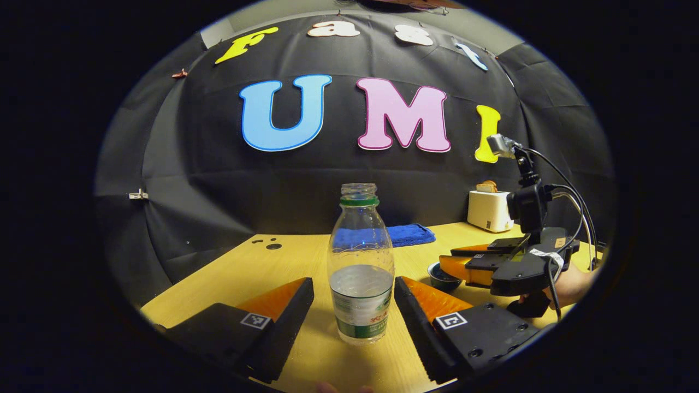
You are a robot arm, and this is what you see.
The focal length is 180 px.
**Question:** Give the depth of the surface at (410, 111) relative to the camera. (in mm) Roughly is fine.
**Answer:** 513 millimeters.

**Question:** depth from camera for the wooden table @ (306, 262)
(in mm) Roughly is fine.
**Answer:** 422 millimeters.

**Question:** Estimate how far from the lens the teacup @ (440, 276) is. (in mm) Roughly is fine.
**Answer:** 255 millimeters.

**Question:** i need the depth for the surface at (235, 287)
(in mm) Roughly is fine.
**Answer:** 266 millimeters.

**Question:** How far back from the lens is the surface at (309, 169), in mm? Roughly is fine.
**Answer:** 534 millimeters.

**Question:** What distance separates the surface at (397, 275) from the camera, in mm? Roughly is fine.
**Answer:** 346 millimeters.

